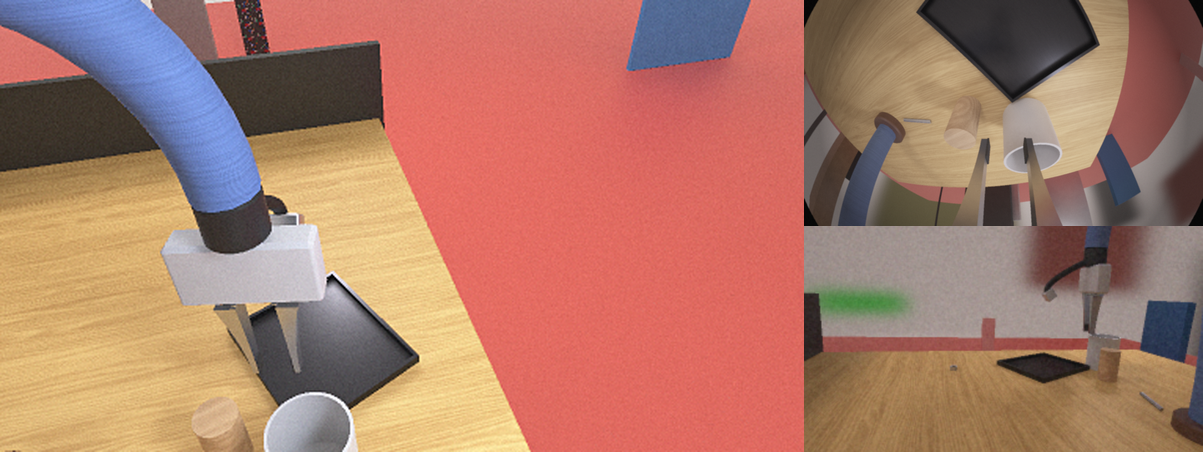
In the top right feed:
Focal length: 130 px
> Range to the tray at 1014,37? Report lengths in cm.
14.7 cm
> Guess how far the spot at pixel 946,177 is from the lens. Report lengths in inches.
16.4 in
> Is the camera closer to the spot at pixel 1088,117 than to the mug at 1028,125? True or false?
false
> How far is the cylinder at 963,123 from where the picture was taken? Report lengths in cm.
15.8 cm
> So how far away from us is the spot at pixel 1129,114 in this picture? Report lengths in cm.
126.8 cm
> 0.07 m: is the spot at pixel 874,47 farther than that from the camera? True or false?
true
